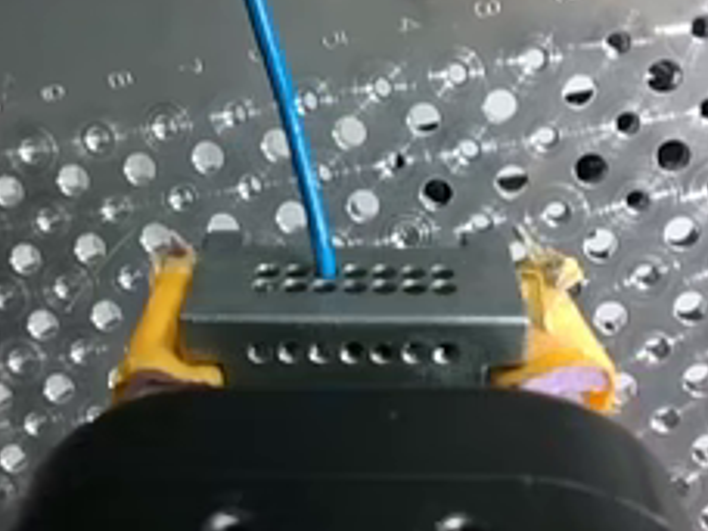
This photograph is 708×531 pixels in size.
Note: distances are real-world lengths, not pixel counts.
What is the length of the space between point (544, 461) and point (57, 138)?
8.35 inches

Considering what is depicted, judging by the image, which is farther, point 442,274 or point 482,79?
point 482,79

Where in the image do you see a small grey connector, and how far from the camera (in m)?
(346, 318), 0.117 m

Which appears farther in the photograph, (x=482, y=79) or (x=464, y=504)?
(x=482, y=79)

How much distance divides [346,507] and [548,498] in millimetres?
17

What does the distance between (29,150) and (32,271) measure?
0.036 m

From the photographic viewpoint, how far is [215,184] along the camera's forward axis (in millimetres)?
257

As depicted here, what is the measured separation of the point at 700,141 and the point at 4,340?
20.3 centimetres

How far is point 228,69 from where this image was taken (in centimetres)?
24.8

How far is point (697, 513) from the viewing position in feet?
0.850

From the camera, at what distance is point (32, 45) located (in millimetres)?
255

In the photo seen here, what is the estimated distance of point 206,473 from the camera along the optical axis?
79 mm

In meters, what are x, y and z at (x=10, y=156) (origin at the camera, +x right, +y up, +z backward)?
(-0.098, 0.031, -0.264)

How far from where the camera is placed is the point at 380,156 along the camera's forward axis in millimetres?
248

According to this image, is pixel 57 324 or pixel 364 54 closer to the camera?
pixel 364 54

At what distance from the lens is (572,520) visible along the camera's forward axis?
75 mm

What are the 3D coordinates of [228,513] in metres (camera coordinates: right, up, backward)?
(-0.010, -0.020, -0.075)

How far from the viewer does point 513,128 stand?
0.241 m

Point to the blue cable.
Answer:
(268, 51)
